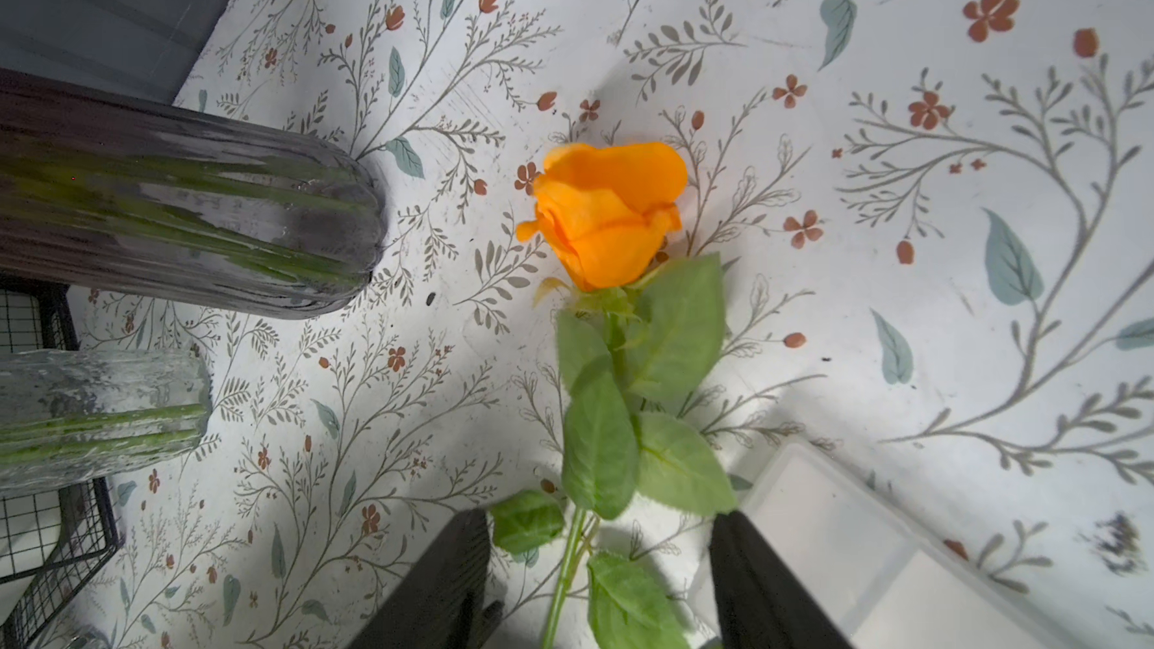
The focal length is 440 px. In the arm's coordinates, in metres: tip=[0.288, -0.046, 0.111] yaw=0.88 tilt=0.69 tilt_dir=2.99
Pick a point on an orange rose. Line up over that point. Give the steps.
Orange rose: at (609, 213)
Spot straight below the gripper: (698, 453)
Error right in the picture ~ -0.026 m
Error up in the picture ~ 0.082 m
Picture right, in the arm's axes = (cos(yaw), sin(yaw)) = (cos(0.88), sin(0.88)) = (0.637, 0.771)
Picture up, in the arm's axes = (-sin(yaw), cos(yaw)) = (-0.771, 0.637)
Move = error right * picture right + error up * picture up = -0.026 * (0.637, 0.771) + 0.082 * (-0.771, 0.637) = (-0.080, 0.032) m
New position = tip + move = (0.288, -0.046) + (-0.080, 0.032) = (0.208, -0.014) m
Length of the move = sqrt((-0.080)**2 + 0.032**2) = 0.086 m
Lined up before moving (within 0.02 m)? 0.086 >= 0.02, so no
